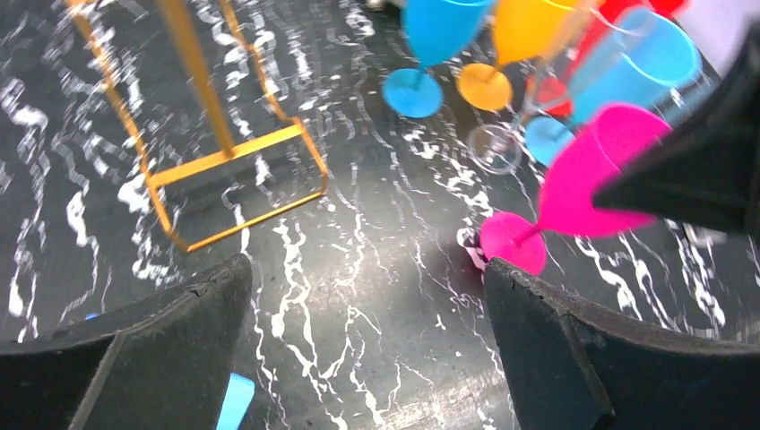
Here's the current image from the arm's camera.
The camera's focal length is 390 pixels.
**Relative to the gripper, how far over to the left or right is the blue cup at (658, 66)?**
right: 28.6 cm

**What is the forward (approach-axis) distance from the jaw tips to the blue cup at (658, 66)?**
27.7 cm

